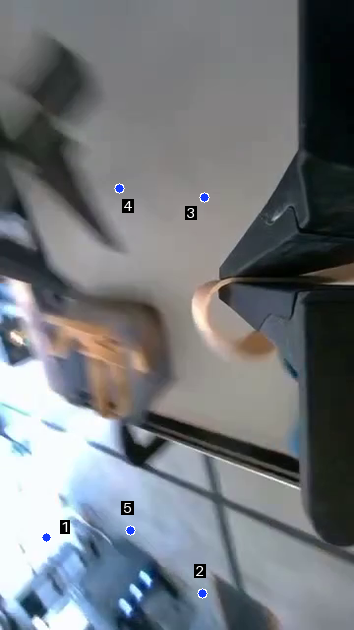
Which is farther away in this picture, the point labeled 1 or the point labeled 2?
the point labeled 1
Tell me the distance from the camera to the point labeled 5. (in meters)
approximately 2.94 m
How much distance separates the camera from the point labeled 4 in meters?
approximately 0.37 m
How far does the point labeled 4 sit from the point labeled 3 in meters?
approximately 0.12 m
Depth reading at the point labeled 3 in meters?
approximately 0.31 m
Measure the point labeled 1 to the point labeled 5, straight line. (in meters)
approximately 1.32 m
